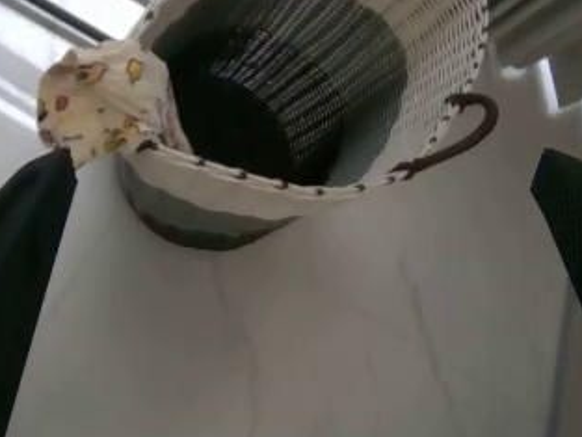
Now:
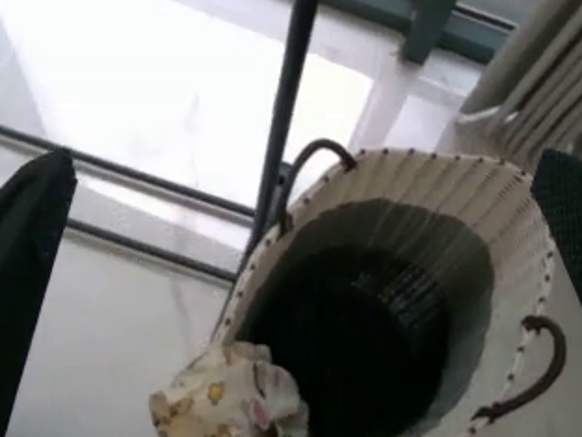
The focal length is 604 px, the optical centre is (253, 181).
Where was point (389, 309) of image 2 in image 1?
[278, 118]
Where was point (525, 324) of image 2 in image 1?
[450, 101]
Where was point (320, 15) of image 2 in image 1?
out of view
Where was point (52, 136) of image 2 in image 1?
out of view
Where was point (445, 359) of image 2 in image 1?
[335, 162]
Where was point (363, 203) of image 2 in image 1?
out of view
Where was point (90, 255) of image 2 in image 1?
out of view
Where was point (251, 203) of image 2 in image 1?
out of view
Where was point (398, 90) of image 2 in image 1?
out of view
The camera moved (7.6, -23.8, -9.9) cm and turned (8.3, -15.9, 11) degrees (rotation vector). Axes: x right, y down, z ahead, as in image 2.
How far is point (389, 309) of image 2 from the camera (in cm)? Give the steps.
Same point in image 1: (278, 118)
Lens distortion: small
Without the rotation = (278, 118) rotated by (-8.3, 15.9, -11) degrees = (446, 184)
Disparity in y = 184 − 309 = -125 px
Pixels from centre = 184 − 181 = 3 px
Depth = (focal length × move down − pixels from centre × move ahead) / disparity = (604 × (-23.8) − 3 × (-9.9)) / (-125) = (-14375.2 − (-29.7)) / (-125) = -14345.5 / (-125) = 114.8 cm
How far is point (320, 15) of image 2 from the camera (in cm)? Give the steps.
Same point in image 1: out of view, so can't triangulate
Estimated depth ≈ 149.2 cm
